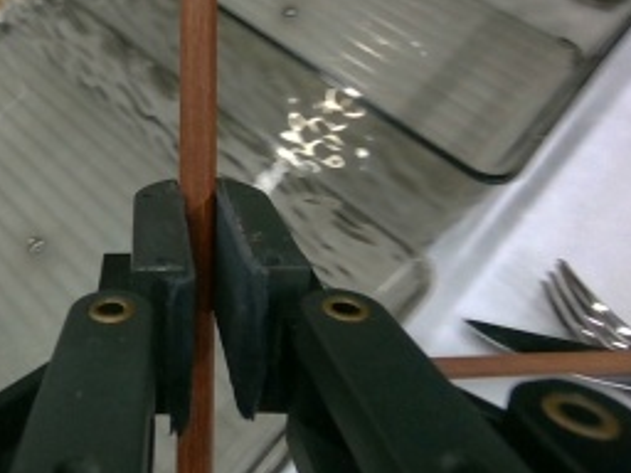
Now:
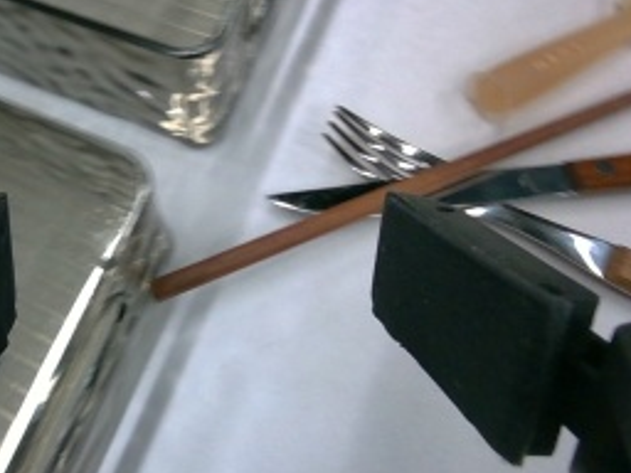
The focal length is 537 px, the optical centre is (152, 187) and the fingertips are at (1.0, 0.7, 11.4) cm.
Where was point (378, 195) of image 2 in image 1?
[584, 360]
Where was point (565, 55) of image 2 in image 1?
out of view
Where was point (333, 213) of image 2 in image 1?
[536, 359]
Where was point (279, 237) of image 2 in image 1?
[478, 363]
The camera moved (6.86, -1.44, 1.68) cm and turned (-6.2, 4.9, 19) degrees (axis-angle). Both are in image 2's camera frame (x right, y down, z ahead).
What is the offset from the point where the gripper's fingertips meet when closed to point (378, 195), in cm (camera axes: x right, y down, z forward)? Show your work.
Same point in image 1: (584, 360)
Lens distortion: small
With the camera's turn undone = (584, 360) rotated by (6.2, -4.9, -19) degrees = (529, 160)
Shift in x = 529 - 378 = 151 px
Pixels from centre = 529 - 152 = 377 px
Depth = (focal length × move right - pixels from centre × move ahead) / shift = (537 × 6.86 - 377 × 1.68) / 151 = (3683.82 - 633.36) / 151 = 3050.46 / 151 = 20.2 cm
Right of the camera = (x - centre x) × depth / focal length = (378 - 152) × 20.2 / 537 = 8.5 cm
Down from the camera = (y - centre y) × depth / focal length = (195 - 187) × 20.2 / 537 = 0.3 cm
Offset = (right, down, depth) - fingertips = (8.5, 0.3, 20.2) - (1.0, 0.7, 11.4) = (7.5, -0.4, 8.8) cm
Between the fingers? no
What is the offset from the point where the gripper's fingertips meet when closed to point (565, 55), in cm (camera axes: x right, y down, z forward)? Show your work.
Same point in image 1: out of view, so can't triangulate
Depth by eye ≈ 20.3 cm
Right of the camera ≈ 15.8 cm
Down from the camera ≈ -5.1 cm
Offset = (right, down, depth) - fingertips = (15.8, -5.1, 20.3) - (1.0, 0.7, 11.4) = (14.8, -5.8, 8.9) cm
Between the fingers? no
